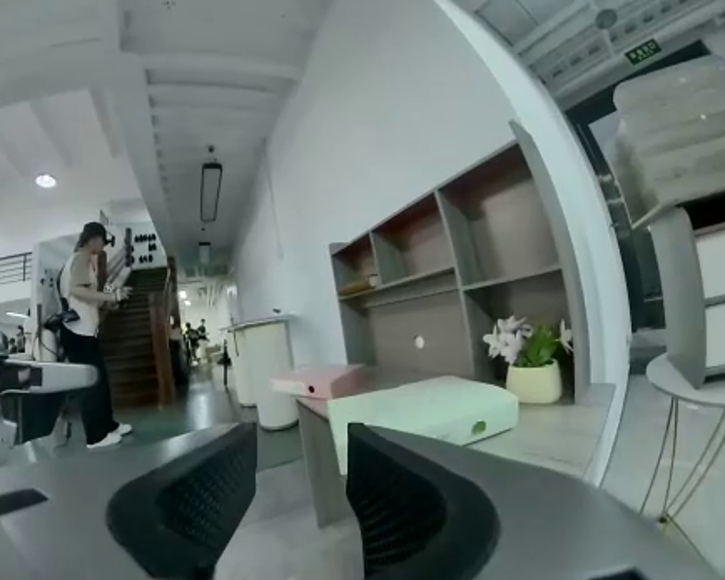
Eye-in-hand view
Is the point at column 274, row 119 nearer to the point the photo was taken from than the pink box at column 321, row 378? Yes or no?
No.

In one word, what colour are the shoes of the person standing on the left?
White

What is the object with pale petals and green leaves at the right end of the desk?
A potted flowering plant

Taking depth into account, what's the distance between the pink box at column 321, row 378 and the green box at column 425, row 412?
That's roughly 45.9 centimeters.

How much distance separates the camera from the green box at column 425, row 412?
Close to 41.1 centimeters.

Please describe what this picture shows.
The picture shows a wide-angle indoor view past two dark gripper fingers towards a desk with shelving, two boxes and a potted plant, with a person standing near a staircase on the left.

